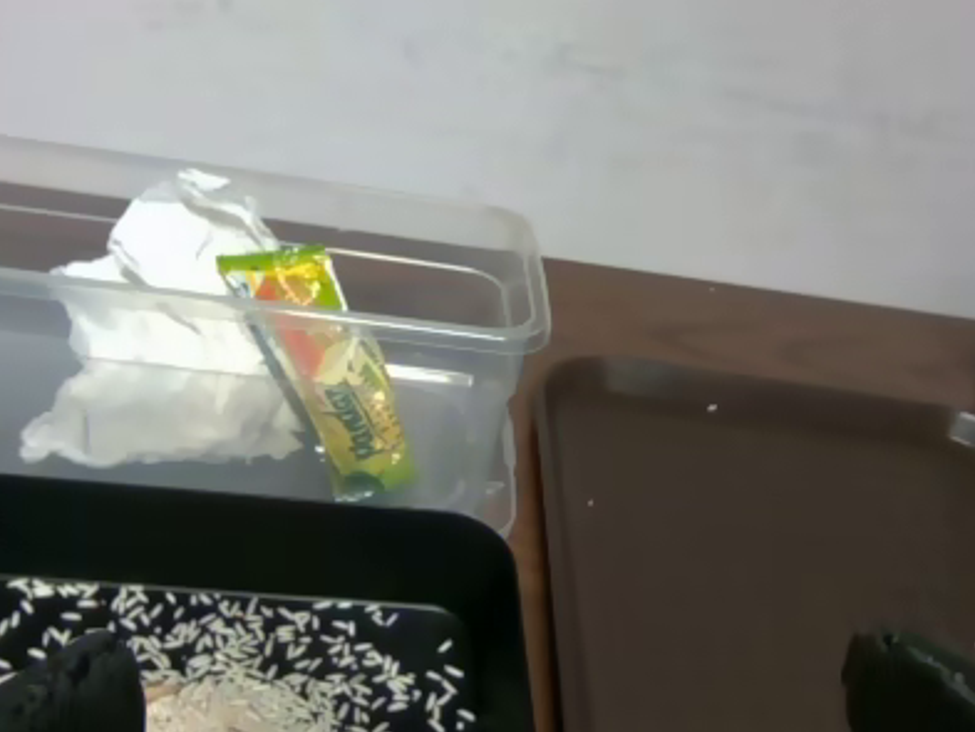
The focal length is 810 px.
> I want to know the distance between the gripper fingertips and the white tissue paper @ (172, 395).
[1] 0.241 metres [2] 0.451 metres
[1] 0.241 metres
> How far in the gripper's pointing direction does the yellow-orange-green snack wrapper @ (331, 358) lie beyond the fingertips?
[1] 0.090 metres [2] 0.196 metres [3] 0.427 metres [4] 0.041 metres
[2] 0.196 metres
> can u tell if the yellow-orange-green snack wrapper @ (331, 358) is left or right of gripper
[1] right [2] left
[2] left
